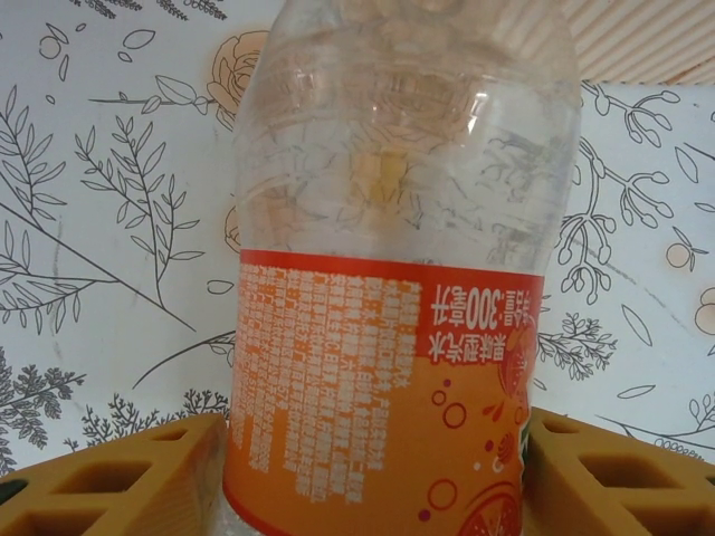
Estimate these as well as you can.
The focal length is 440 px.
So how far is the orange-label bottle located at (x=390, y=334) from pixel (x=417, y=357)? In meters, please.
distance from the orange-label bottle located at (x=390, y=334) to pixel (x=417, y=357) is roughly 0.005 m
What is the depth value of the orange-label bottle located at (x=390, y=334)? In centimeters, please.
Along the camera's viewing axis, the orange-label bottle located at (x=390, y=334) is 6.2 cm out.
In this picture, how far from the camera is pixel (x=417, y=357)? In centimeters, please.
From the viewpoint of this photo, pixel (x=417, y=357) is 6.2 cm away.
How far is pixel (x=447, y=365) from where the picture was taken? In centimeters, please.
Pixel (x=447, y=365) lies at roughly 6.3 cm from the camera.
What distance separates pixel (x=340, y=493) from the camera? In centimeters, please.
From the lens, pixel (x=340, y=493) is about 6.1 cm away.
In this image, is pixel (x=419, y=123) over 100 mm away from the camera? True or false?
false
